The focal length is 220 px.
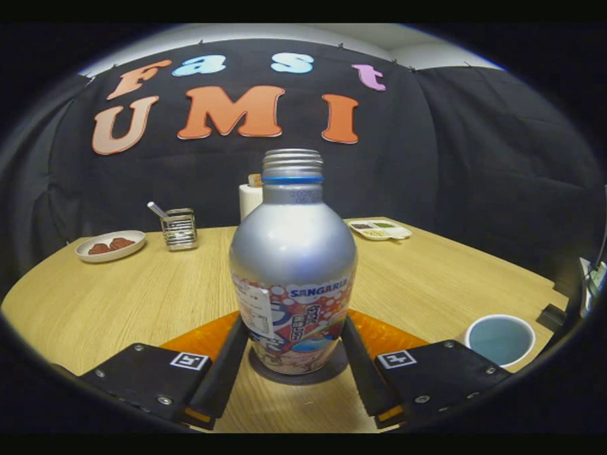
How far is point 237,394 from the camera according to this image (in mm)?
109

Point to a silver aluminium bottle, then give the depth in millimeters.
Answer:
(292,255), 86 millimeters

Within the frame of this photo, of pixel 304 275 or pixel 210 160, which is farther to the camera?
pixel 210 160

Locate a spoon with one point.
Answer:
(157,209)

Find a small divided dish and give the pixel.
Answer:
[379, 229]

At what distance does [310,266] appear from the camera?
8.6 centimetres

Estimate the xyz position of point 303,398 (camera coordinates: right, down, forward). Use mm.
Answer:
(4, 139, 110)

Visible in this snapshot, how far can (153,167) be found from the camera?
20.41 inches

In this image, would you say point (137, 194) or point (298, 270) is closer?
point (298, 270)

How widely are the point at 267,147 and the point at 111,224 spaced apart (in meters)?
0.591

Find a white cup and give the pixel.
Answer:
[500, 339]

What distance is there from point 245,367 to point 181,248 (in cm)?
32.9

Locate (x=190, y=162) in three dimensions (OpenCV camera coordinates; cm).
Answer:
(-32.0, -22.1, 55.1)

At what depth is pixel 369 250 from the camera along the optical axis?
1.362 feet

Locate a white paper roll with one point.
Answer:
(249, 198)

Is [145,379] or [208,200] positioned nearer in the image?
[145,379]

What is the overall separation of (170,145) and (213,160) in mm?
149

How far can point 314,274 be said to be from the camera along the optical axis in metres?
0.087

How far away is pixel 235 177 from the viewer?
60.6 cm

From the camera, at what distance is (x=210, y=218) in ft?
2.033

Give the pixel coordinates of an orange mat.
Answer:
[389,336]

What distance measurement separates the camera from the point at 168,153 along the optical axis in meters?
0.519

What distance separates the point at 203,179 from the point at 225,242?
0.921 ft
